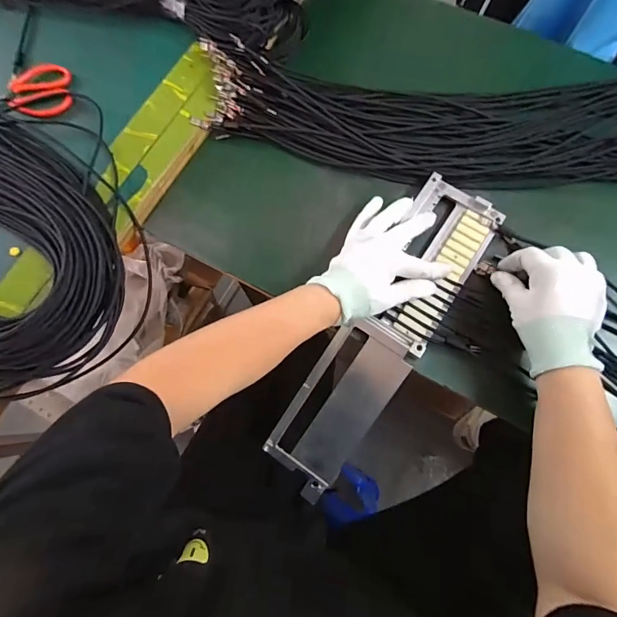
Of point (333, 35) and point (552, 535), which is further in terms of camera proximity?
point (333, 35)

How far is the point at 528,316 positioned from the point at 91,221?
0.459 m

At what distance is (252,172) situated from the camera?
471 mm

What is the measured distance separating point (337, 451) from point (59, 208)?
40.9 centimetres

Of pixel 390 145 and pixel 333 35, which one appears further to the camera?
pixel 333 35

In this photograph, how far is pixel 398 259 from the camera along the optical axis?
0.396 m

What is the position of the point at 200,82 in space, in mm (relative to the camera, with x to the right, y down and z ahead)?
(-141, -295, 488)

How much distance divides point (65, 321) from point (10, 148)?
24.3 cm

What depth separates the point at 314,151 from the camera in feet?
1.540

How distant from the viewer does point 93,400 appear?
31.1 cm

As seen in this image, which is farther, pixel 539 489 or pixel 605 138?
pixel 605 138

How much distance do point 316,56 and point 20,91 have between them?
1.363ft

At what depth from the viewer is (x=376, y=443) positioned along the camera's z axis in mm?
1174

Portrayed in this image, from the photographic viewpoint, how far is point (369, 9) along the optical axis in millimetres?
547

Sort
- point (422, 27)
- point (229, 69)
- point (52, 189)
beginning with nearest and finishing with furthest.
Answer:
point (52, 189)
point (229, 69)
point (422, 27)

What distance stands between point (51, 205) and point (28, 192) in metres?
0.037

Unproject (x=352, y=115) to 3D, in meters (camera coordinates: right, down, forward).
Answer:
(0.056, -0.246, 0.475)

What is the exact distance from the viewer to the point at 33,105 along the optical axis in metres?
0.482

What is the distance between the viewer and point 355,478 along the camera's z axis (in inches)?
36.78

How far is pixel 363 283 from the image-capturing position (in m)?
0.369

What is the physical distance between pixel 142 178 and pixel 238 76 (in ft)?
0.578

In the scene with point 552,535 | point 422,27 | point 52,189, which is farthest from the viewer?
point 422,27

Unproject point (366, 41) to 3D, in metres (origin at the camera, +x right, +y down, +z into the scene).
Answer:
(0.089, -0.408, 0.571)
